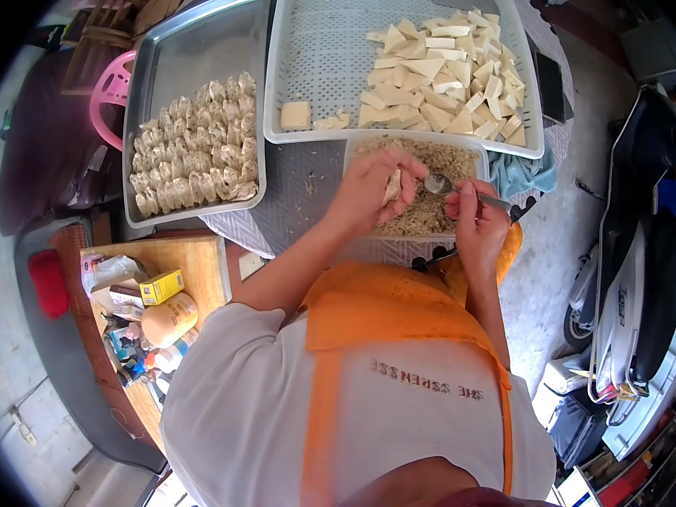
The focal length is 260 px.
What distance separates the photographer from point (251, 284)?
0.337 m

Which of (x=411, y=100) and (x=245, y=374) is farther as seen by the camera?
(x=411, y=100)

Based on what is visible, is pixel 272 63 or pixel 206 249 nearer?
pixel 272 63

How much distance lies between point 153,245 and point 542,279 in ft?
5.504

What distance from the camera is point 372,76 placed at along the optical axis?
338mm

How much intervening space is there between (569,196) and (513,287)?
0.617 m

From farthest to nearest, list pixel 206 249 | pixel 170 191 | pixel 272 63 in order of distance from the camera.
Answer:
pixel 206 249 > pixel 170 191 > pixel 272 63

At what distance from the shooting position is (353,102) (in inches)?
14.52

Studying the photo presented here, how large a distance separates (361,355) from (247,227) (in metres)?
0.325

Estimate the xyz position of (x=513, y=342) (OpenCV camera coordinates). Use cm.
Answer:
(98.3, 49.2, 115.3)

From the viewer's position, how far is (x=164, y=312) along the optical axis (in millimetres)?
504

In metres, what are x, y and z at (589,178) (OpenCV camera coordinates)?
(1.321, -0.432, 0.838)

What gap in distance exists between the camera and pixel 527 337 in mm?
1136

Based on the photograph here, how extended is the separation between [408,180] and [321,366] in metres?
0.213

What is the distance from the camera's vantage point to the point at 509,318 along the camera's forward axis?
112.6 cm

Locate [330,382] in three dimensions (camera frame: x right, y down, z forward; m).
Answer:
(-0.006, 0.093, 0.172)

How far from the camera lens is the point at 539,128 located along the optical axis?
307 millimetres

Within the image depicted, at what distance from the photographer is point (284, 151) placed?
1.315 feet

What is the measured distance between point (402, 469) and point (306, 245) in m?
0.252

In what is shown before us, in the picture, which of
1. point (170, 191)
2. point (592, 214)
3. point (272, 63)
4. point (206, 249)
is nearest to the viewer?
point (272, 63)

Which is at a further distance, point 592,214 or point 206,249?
point 592,214

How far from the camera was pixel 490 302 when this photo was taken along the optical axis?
0.309 m

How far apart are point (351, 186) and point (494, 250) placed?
0.614 feet
